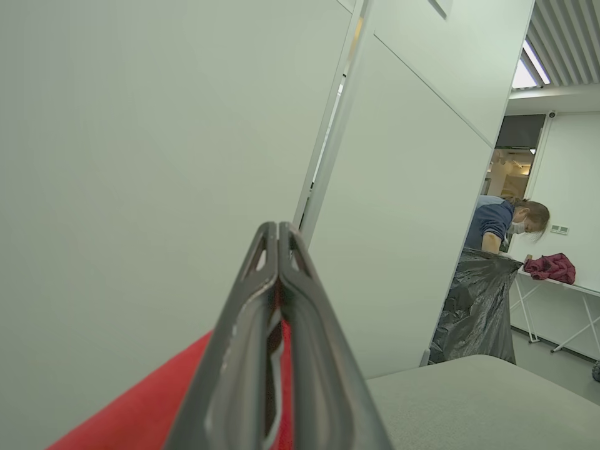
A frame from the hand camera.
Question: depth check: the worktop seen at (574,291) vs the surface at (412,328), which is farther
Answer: The worktop seen at (574,291) is deeper.

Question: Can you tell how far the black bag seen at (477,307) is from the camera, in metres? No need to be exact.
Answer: Its depth is about 1.75 metres.

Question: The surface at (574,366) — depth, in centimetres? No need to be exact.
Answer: 323 centimetres, roughly.

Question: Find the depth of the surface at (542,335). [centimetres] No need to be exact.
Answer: About 375 centimetres from the camera.

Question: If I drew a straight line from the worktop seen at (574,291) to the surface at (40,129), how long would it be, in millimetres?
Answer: About 4789 millimetres.

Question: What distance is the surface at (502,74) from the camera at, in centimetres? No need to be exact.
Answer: Maybe 141 centimetres.

